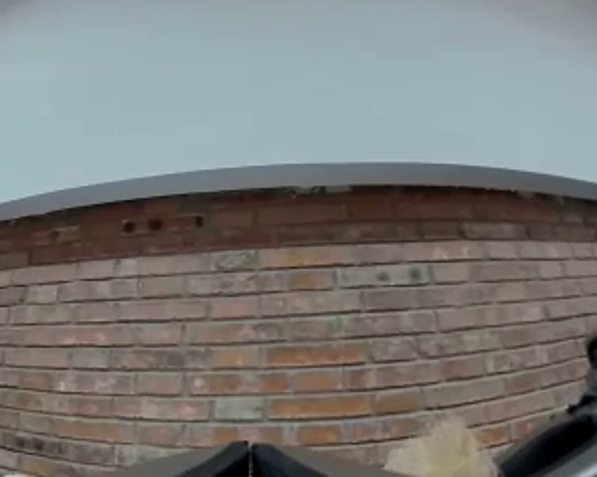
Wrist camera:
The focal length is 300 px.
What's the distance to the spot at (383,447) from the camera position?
About 23.0 inches from the camera.

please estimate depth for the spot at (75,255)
I'd estimate 27.2 inches.

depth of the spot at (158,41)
Depth: 32.5 inches.

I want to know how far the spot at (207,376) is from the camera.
About 24.0 inches.

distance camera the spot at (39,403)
Around 21.0 inches.

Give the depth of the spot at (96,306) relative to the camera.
Maybe 25.4 inches.

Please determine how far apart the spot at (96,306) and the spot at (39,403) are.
12.3 inches

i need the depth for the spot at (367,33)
The camera is 35.1 inches from the spot at (367,33).

